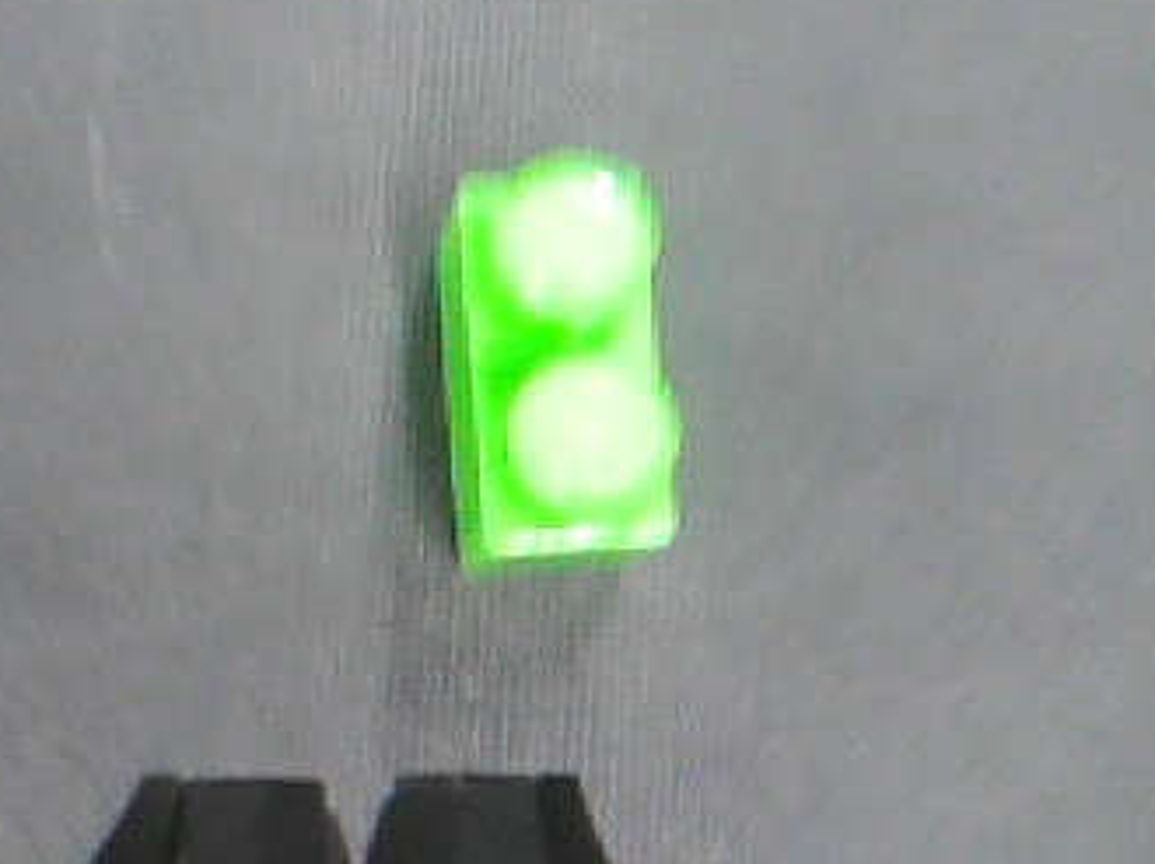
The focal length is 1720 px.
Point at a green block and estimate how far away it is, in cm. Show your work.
Pixel: (558, 400)
Edge pixels: (542, 160), (574, 561)
Span in the image = sqrt((574 - 542)^2 + (561 - 160)^2) = 402 px
Real span: about 6.5 cm
Depth = focal length * real span / span in the image = 1720 * 6.5 / 402 = 27.8 cm
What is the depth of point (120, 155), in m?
0.329
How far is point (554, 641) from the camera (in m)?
0.313
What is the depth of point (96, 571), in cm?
31.1
